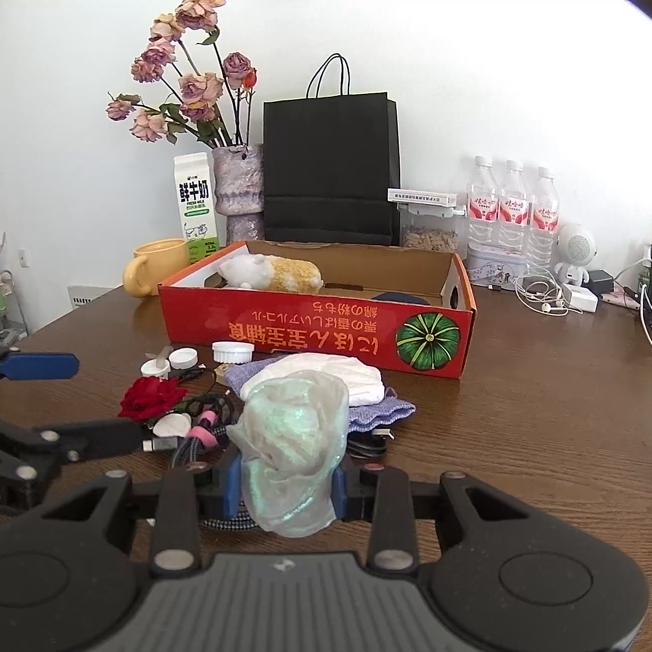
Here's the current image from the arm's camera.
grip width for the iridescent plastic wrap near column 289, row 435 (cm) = 4
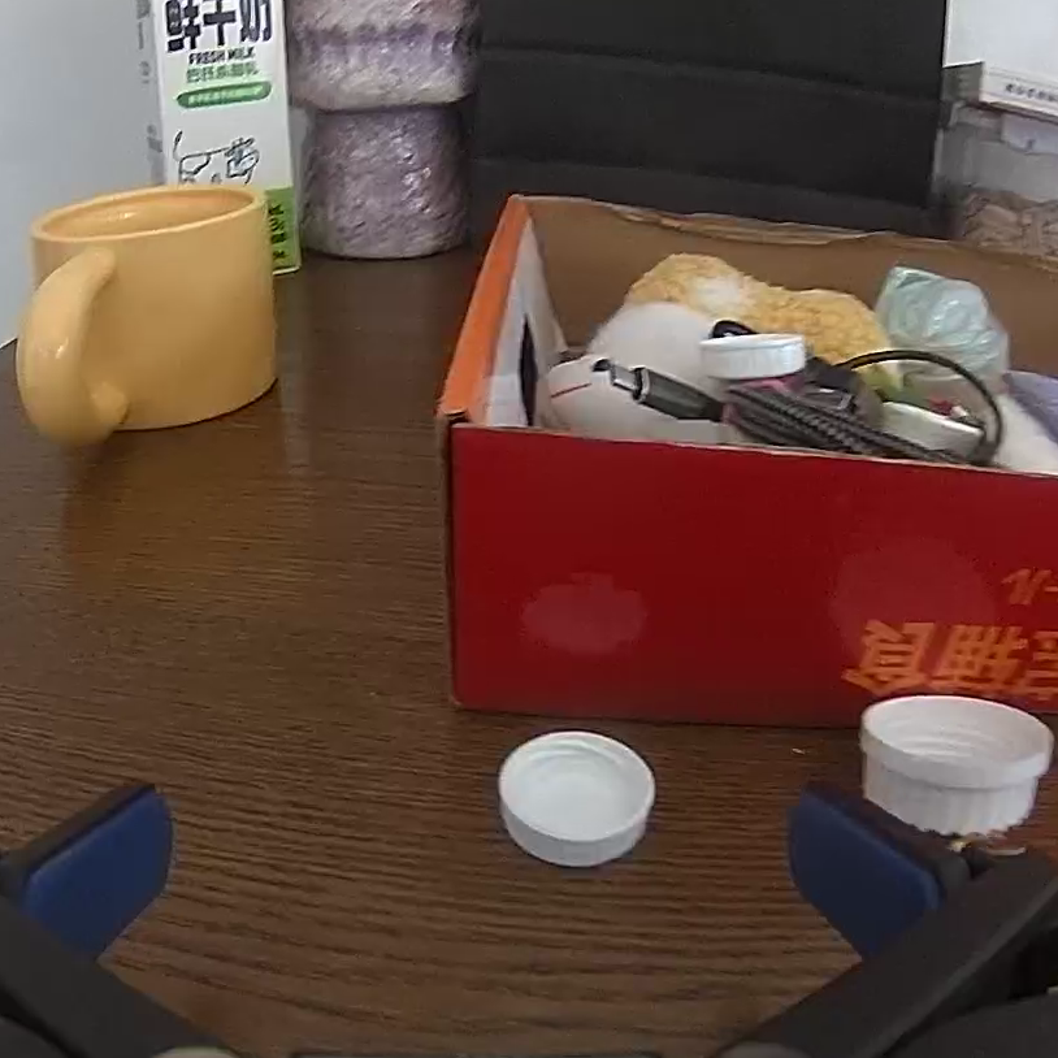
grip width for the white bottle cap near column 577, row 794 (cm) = 3
